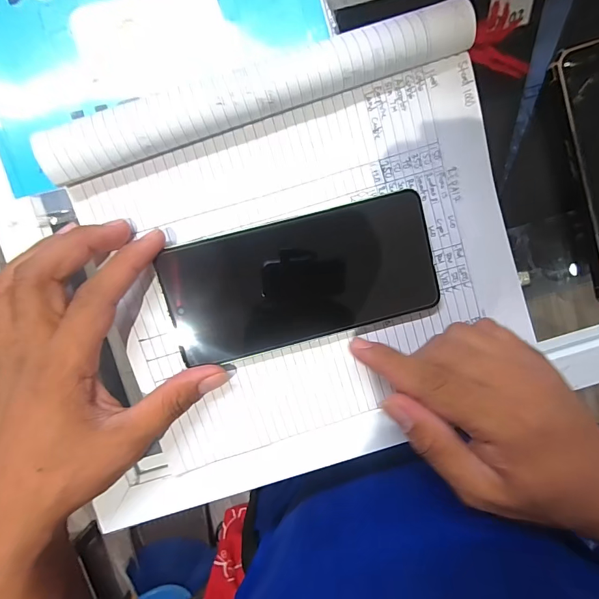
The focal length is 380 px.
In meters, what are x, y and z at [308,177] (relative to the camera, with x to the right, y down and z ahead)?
(0.007, -0.073, 0.240)

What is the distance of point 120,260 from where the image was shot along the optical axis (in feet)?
0.692

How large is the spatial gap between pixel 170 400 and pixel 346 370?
108 millimetres

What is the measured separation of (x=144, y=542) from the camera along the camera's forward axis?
3.980 feet

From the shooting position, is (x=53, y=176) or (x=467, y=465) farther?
(x=53, y=176)

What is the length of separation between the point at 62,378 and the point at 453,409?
0.199m

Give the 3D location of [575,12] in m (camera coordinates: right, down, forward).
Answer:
(0.219, -0.225, 0.307)

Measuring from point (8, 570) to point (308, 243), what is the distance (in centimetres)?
38.9

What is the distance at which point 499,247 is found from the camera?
24.0cm

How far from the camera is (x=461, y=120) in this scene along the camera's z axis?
237 mm

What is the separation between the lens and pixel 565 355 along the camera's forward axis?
249mm

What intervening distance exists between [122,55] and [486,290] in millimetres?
268

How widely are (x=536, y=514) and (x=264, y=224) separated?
0.713ft

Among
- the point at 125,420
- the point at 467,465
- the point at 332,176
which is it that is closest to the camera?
the point at 467,465

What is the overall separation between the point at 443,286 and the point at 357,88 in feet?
0.430

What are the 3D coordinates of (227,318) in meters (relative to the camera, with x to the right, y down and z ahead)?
(-0.087, 0.026, 0.478)

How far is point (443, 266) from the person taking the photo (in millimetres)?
244

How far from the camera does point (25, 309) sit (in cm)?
20.7

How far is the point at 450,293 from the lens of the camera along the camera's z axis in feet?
0.801

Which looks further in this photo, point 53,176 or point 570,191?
point 570,191

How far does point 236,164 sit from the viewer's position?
0.239 metres

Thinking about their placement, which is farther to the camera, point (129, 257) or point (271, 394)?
point (271, 394)

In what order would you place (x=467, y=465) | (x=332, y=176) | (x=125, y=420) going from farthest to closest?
(x=332, y=176) → (x=125, y=420) → (x=467, y=465)
